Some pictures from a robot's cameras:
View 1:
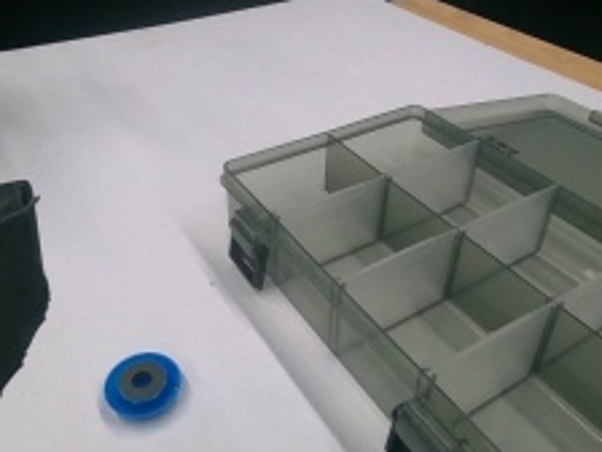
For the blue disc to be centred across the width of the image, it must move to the right.
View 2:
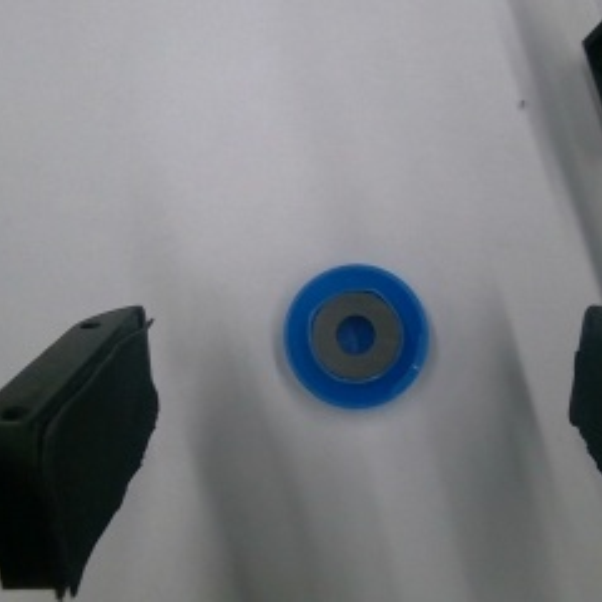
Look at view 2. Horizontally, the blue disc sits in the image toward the right.
